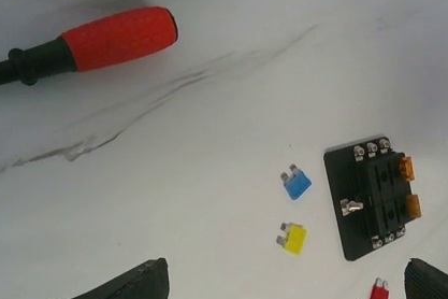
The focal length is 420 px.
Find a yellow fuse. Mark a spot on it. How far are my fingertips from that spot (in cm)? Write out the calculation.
Where the fingertips would meet: at (268, 264), depth ≈ 15.0 cm
Yellow fuse: at (291, 241), depth ≈ 29.0 cm
Ahead = object depth - fingertip depth = 29.0 - 15.0 = 14.0 cm
Right of the fingertips ≈ 1.0 cm
Down from the fingertips ≈ 0.1 cm
Distance = √(ahead² + right² + down²) = √(14.0² + 1.0² + 0.1²) = 14.0 cm
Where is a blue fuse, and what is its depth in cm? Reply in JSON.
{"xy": [297, 182], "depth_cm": 29.3}
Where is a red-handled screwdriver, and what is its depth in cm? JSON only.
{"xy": [117, 39], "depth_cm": 20.4}
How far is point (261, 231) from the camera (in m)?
0.278
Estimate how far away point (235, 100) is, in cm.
26.6
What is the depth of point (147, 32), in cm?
21.2
